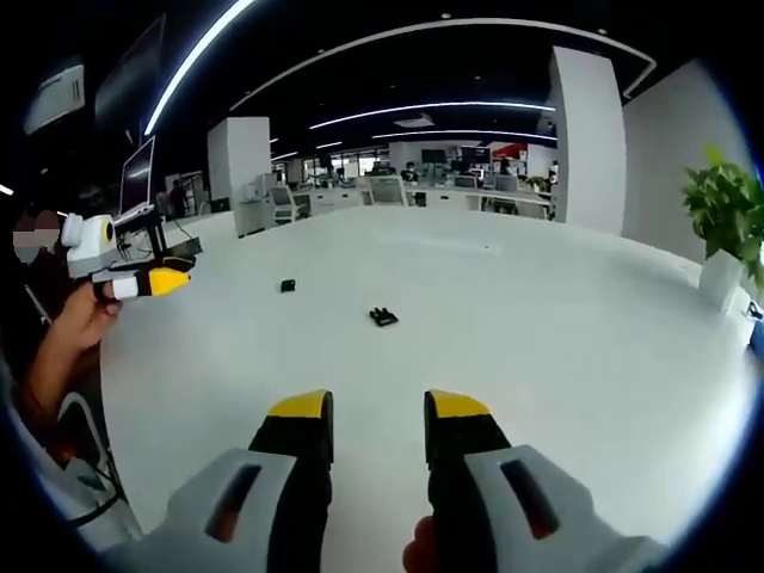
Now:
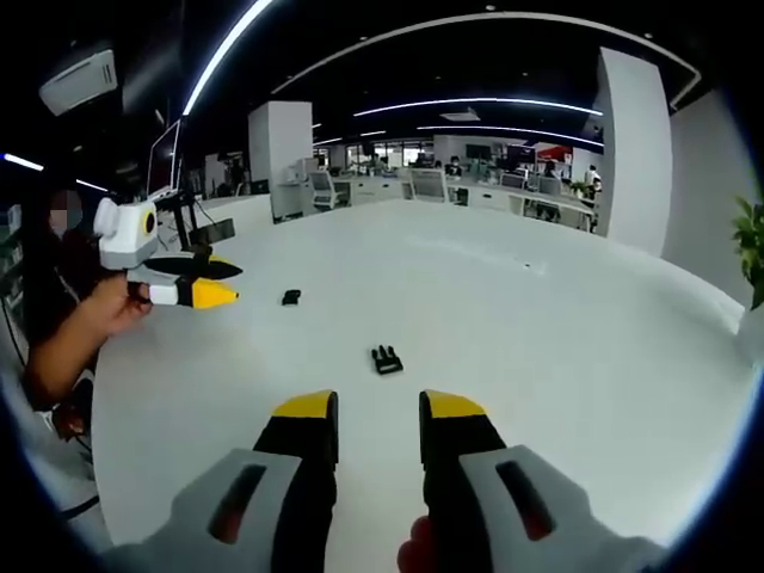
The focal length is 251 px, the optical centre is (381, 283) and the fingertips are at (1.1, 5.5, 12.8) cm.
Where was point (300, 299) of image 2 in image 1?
[296, 286]
